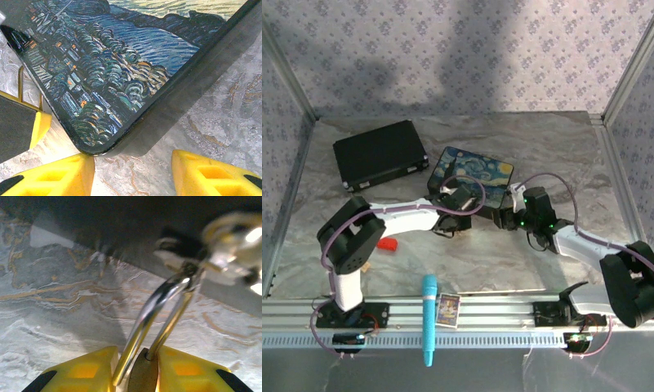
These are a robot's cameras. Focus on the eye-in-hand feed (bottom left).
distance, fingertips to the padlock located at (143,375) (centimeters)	1.3
